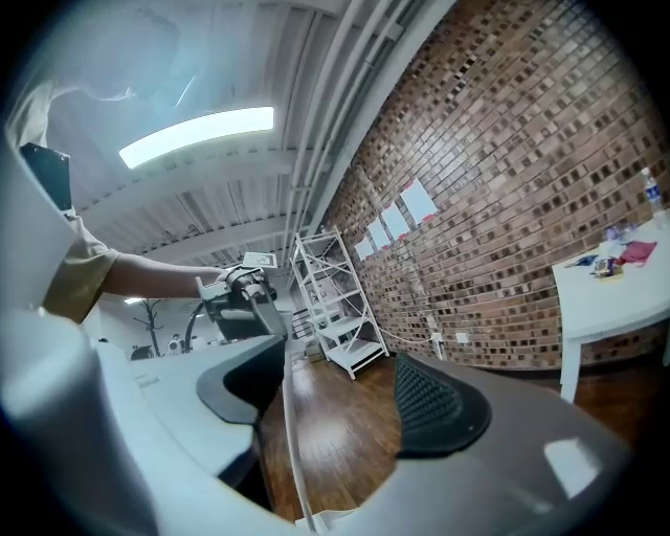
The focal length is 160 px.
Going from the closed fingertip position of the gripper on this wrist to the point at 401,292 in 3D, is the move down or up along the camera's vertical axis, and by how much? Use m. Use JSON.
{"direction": "down", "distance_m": 0.252}

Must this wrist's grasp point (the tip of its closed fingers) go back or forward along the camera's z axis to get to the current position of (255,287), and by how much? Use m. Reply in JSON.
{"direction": "forward", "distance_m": 0.140}

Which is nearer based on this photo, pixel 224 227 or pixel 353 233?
pixel 353 233

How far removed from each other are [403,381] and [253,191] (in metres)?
2.762

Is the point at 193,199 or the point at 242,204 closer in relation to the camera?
the point at 193,199

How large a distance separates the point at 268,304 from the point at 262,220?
3180 millimetres

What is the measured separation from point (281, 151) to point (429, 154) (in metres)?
1.712

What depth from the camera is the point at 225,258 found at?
375.3 centimetres

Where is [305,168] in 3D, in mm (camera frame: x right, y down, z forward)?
(-393, -1208, 1851)

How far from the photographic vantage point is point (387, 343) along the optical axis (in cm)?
186.7

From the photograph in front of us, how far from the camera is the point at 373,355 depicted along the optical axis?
189.9 cm

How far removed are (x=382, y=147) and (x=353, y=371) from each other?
2373 mm

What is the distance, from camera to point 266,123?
2.879ft

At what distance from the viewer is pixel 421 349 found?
1373mm

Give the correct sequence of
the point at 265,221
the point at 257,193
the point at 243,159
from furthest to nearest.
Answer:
1. the point at 265,221
2. the point at 257,193
3. the point at 243,159

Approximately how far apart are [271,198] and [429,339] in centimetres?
299.3

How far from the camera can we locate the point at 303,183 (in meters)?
2.010

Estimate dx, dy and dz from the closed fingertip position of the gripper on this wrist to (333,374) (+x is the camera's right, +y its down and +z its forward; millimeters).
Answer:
(-25, 1523, 1841)

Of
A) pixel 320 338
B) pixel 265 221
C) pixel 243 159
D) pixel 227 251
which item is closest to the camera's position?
pixel 243 159

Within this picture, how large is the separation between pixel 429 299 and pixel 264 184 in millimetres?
2608

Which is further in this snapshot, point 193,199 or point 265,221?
point 265,221

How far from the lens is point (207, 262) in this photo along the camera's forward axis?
137.61 inches

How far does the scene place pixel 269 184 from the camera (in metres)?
2.233

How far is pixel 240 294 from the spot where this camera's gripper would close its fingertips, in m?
0.200

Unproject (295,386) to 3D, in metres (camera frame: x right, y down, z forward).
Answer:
(-0.572, 1.793, 1.891)

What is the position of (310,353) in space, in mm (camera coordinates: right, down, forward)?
(-470, 1703, 2687)

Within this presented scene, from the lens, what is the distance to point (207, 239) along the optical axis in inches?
98.12
